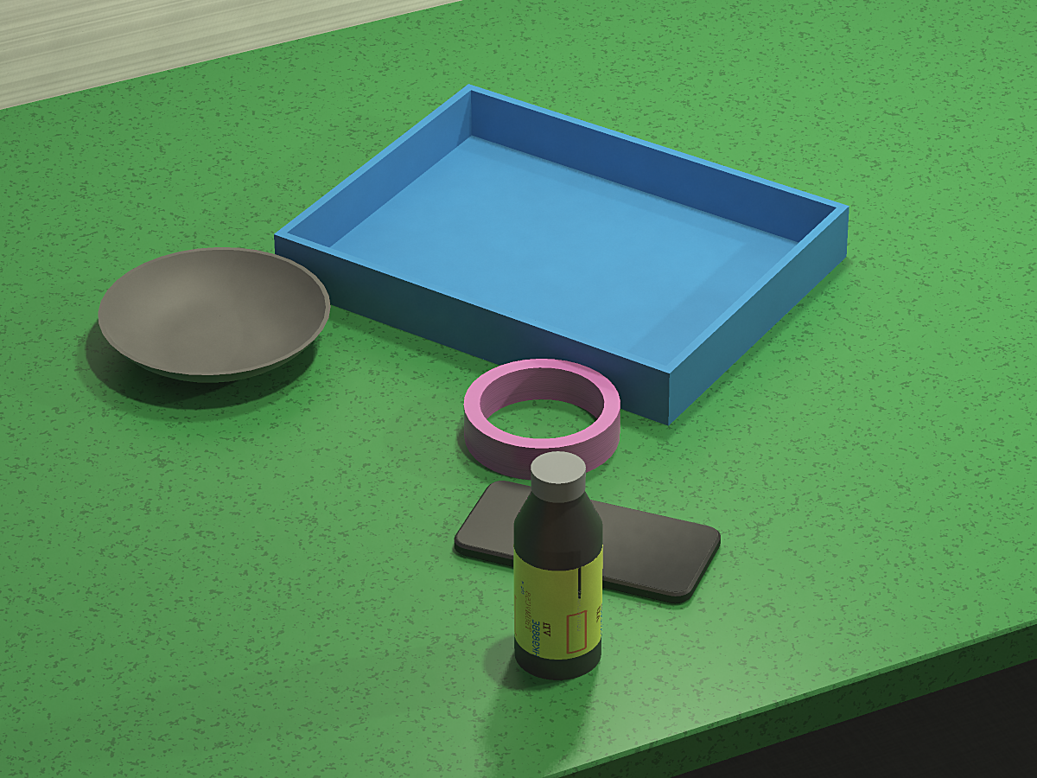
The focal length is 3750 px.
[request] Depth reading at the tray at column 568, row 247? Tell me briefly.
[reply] About 247cm from the camera.
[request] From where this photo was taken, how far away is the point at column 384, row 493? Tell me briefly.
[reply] Maybe 225cm.
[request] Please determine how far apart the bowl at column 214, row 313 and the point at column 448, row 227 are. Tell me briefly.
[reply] Roughly 18cm in a straight line.
